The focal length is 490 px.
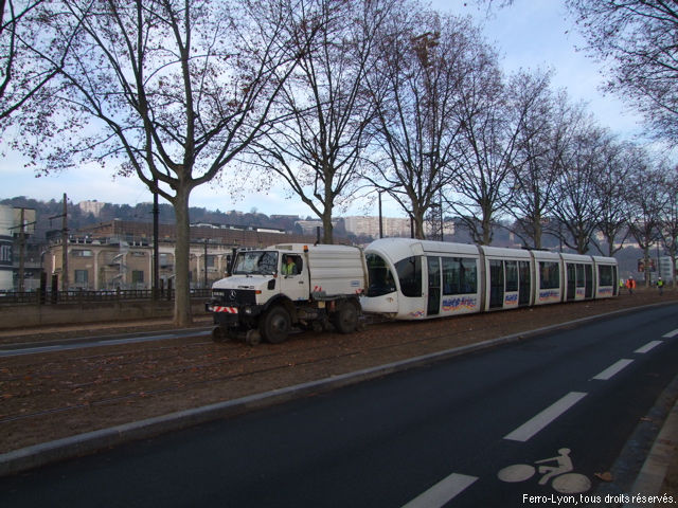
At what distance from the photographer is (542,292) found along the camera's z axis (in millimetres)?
25078

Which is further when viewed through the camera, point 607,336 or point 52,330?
point 52,330

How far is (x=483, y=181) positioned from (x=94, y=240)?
61198 millimetres

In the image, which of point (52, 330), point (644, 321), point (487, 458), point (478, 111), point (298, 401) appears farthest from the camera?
point (478, 111)

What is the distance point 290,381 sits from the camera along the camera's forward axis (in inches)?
304

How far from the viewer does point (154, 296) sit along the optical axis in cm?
2866

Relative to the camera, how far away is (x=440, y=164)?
90.1 ft

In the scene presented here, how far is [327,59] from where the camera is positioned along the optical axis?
22594 mm

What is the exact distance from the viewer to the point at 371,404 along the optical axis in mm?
6648

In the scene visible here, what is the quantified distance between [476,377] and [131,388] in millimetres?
5563

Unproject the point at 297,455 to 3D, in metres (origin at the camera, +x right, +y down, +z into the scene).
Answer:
(-0.41, 1.97, 4.79)

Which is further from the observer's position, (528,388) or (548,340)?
(548,340)

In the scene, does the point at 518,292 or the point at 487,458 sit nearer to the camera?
the point at 487,458

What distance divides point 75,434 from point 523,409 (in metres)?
5.28

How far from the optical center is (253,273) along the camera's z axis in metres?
13.1

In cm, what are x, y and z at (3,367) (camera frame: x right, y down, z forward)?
(-656, 223, 961)

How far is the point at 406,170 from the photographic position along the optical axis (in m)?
27.7

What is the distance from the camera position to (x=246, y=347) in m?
12.1

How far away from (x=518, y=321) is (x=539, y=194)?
2465cm

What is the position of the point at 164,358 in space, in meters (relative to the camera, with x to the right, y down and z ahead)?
(-3.74, 2.24, 10.52)

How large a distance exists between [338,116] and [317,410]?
62.0ft

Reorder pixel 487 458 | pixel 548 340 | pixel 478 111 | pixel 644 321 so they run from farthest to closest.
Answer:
pixel 478 111 → pixel 644 321 → pixel 548 340 → pixel 487 458

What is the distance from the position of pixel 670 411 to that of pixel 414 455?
3.71 metres
